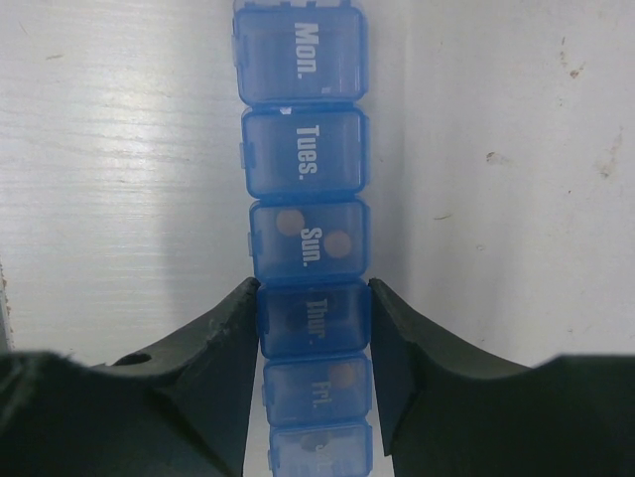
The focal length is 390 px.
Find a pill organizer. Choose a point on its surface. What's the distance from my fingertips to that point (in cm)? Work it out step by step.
Where the fingertips would meet: pixel (315, 287), depth ≈ 14.9 cm
Pill organizer: pixel (327, 451), depth ≈ 14.4 cm
Forward = object depth − fingertip depth = 14.4 − 14.9 = -0.5 cm
Right of the fingertips ≈ 0.5 cm
Down from the fingertips ≈ 6.1 cm
Distance = √(forward² + right² + down²) = √((-0.5)² + 0.5² + 6.1²) = 6.1 cm
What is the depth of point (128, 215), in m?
0.142
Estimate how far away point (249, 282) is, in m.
0.137
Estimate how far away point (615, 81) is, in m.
0.147
